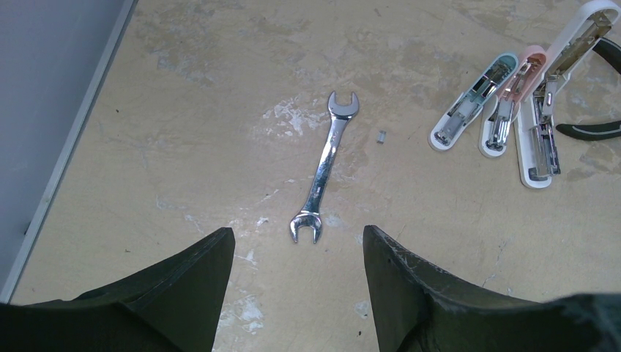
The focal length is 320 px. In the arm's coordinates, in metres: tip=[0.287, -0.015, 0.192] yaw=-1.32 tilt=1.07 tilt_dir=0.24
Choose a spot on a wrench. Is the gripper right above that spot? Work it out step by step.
Wrench: pixel (307, 218)
Going straight down, the gripper lands at: (303, 244)
Offset right in the image ≈ 0.004 m
Offset up in the image ≈ 0.027 m
Image right, in the arm's axes = (cos(yaw), sin(yaw)) = (cos(-1.32), sin(-1.32)) = (0.248, -0.969)
Image up, in the arm's axes = (-sin(yaw), cos(yaw)) = (0.969, 0.248)
Move = offset right × image right + offset up × image up = 0.004 × (0.248, -0.969) + 0.027 × (0.969, 0.248) = (0.027, 0.003) m
Goal = tip + move = (0.287, -0.015) + (0.027, 0.003) = (0.314, -0.012) m
Length of the move = √(0.027² + 0.003²) = 0.027 m
Lined up (within 0.02 m)? 0.027 ≥ 0.02, so no
